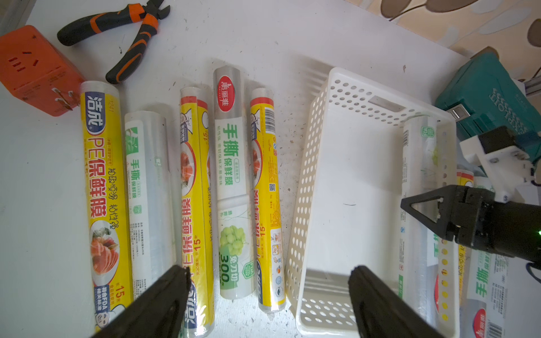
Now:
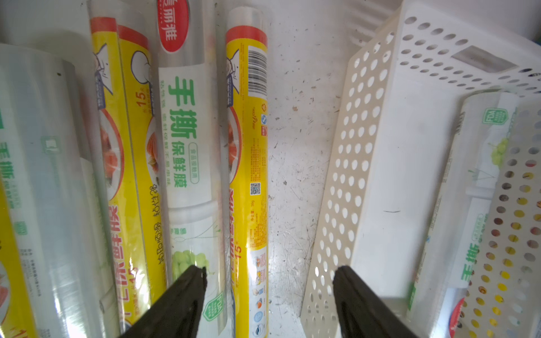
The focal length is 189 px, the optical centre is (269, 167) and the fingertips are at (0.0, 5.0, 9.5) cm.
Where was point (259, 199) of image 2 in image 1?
[275, 194]
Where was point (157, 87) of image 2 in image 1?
[213, 130]
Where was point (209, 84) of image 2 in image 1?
[244, 127]
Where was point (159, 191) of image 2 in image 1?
[211, 191]
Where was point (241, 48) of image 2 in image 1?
[260, 108]
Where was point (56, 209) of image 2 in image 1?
[157, 199]
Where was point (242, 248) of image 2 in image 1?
[265, 228]
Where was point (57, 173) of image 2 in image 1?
[159, 178]
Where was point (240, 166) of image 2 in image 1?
[262, 173]
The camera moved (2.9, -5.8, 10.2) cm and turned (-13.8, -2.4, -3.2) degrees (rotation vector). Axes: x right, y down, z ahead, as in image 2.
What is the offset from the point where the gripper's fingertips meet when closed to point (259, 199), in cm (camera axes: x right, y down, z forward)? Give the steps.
In image 1: (275, 194)
Lens distortion: small
With the camera's turn undone = (275, 194) rotated by (13.8, 2.4, 3.2) degrees = (283, 149)
Disparity in y = 149 - 199 = -50 px
Pixels from centre = 149 - 167 = -18 px
Depth = (focal length * move down - pixels from centre * move ahead) / disparity = (189 * (-5.8) - (-18) * 10.2) / (-50) = (-1096.2 - (-183.6)) / (-50) = -912.6 / (-50) = 18.3 cm
Right of the camera ~ -1.0 cm
Down from the camera ~ 2.9 cm
Offset = (right, down, depth) - fingertips = (-1.0, 2.9, 18.3) - (0.0, 5.0, 9.5) = (-1.0, -2.1, 8.8) cm
If I closed now, would that point be between the fingertips? no
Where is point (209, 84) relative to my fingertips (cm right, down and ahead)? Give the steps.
In image 1: (244, 127)
Lens distortion: small
With the camera's turn undone = (244, 127) rotated by (13.8, 2.4, 3.2) degrees = (254, 75)
Disparity in x = 254 - 209 = 45 px
Pixels from centre = 254 - 269 = -15 px
Depth = (focal length * move right - pixels from centre * move ahead) / disparity = (189 * 2.9 - (-15) * 10.2) / 45 = (548.1 - (-153)) / 45 = 701.1 / 45 = 15.6 cm
Right of the camera ~ -5.0 cm
Down from the camera ~ -6.5 cm
Offset = (right, down, depth) - fingertips = (-5.0, -6.5, 15.6) - (0.0, 5.0, 9.5) = (-5.0, -11.5, 6.1) cm
If I closed now, would that point be between the fingertips? no
